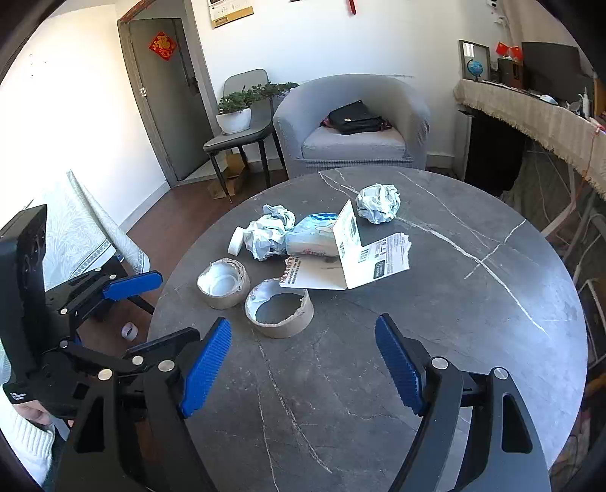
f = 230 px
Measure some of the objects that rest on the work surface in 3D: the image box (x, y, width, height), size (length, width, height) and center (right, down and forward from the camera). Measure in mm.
brown cardboard ring: [244, 278, 70, 60]; [45, 34, 16]; [-14, 55, 174] mm
white cardboard piece: [280, 200, 131, 90]; [103, 59, 50]; [37, 8, 188] mm

